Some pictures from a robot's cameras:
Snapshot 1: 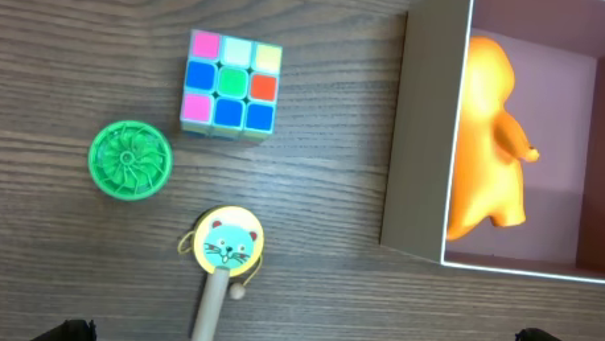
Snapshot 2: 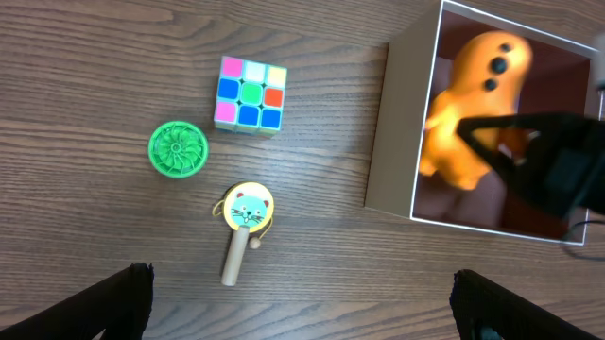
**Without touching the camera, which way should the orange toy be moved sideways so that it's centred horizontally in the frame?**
left

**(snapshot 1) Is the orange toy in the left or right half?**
right

